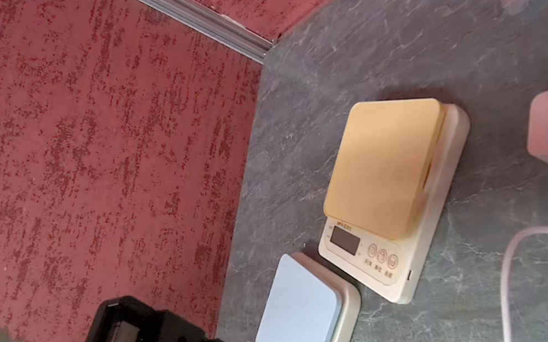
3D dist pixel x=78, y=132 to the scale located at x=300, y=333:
48 centimeters.
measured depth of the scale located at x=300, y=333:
40 centimeters.
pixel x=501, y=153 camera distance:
30 centimeters.
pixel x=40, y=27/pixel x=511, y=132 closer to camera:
Pixel x=511, y=132.
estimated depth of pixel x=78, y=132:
64 centimeters.
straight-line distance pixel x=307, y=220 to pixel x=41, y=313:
43 centimeters.
